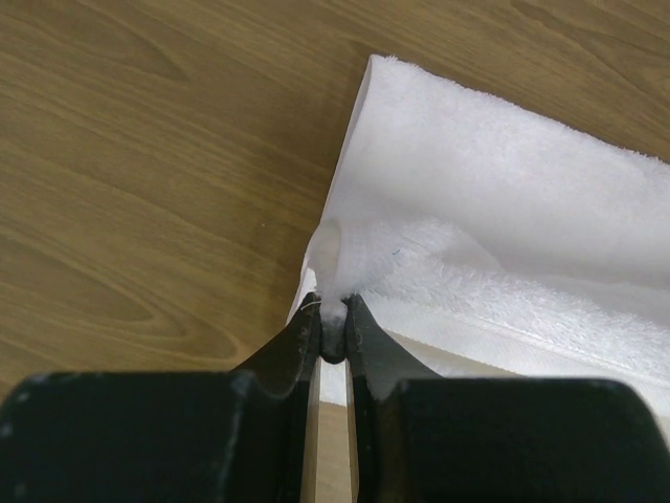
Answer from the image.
The spot at (306, 90) is at a depth of 26 cm.
Depth-wise, the spot at (106, 315) exceeds the spot at (282, 387) by 19 cm.
Seen from the camera, the spot at (602, 163) lies at a depth of 27 cm.
A straight line from the spot at (282, 387) to the spot at (106, 315) would be 23 cm long.
The spot at (106, 364) appears at a camera distance of 25 cm.
Seen from the camera, the spot at (91, 124) lies at a depth of 25 cm.
Seen from the camera, the spot at (298, 254) lies at a depth of 26 cm.
